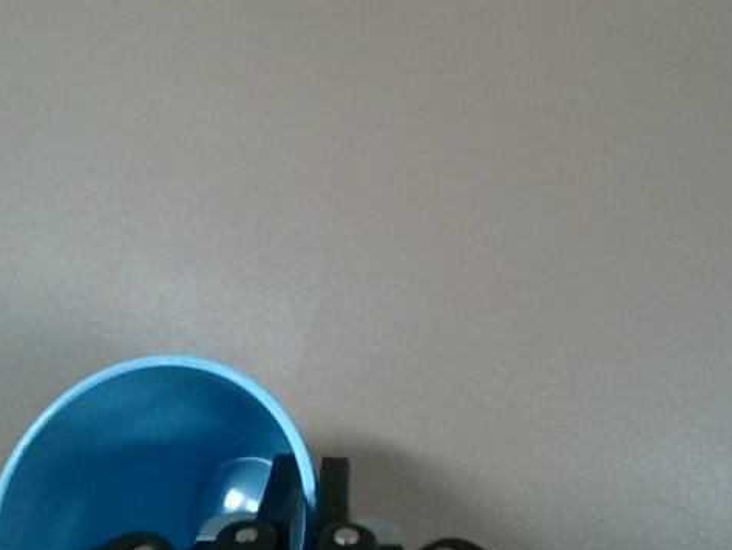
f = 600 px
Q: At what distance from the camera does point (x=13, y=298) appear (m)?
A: 0.276
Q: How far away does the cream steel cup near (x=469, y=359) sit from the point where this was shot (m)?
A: Not in frame
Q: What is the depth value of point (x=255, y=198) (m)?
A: 0.280
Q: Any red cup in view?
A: No
